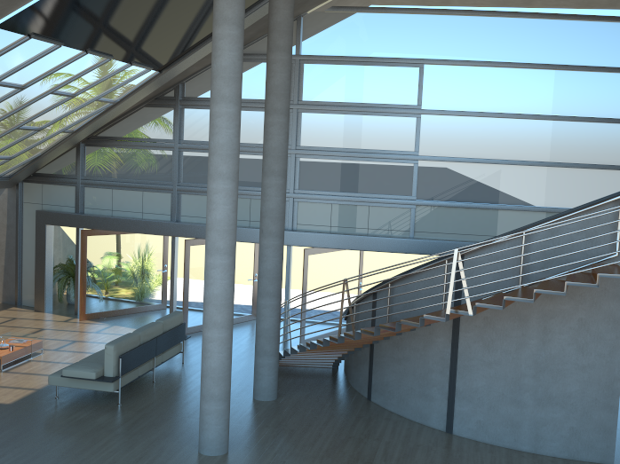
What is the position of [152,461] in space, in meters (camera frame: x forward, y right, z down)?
(9.67, -1.92, 2.80)

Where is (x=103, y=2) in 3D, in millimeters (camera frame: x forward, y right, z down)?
(10763, -2791, -3114)

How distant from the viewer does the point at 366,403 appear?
12267 mm

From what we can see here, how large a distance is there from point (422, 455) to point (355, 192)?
21.7 ft

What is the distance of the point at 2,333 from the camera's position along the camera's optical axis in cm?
1579

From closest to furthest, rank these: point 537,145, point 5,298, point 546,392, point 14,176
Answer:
1. point 546,392
2. point 537,145
3. point 14,176
4. point 5,298

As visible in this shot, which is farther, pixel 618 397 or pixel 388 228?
pixel 388 228

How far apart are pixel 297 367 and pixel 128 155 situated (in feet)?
20.2

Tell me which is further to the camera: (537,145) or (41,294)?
(41,294)

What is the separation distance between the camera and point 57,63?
1221 cm

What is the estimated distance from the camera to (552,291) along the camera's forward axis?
9019mm

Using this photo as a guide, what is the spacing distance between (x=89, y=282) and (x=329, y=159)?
234 inches

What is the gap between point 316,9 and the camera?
15.6m

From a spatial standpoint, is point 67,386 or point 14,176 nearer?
point 67,386

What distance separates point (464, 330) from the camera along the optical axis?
35.5 feet

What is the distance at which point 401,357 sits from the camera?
38.3 ft

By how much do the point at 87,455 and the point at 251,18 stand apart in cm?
797

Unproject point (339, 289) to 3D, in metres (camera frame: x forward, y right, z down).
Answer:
(16.63, 0.63, 1.22)

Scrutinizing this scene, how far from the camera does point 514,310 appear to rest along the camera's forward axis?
1039 cm

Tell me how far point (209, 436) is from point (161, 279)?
29.9 ft

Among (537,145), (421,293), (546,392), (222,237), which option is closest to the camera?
(222,237)

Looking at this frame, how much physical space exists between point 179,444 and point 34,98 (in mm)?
6537

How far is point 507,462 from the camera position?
10055 millimetres
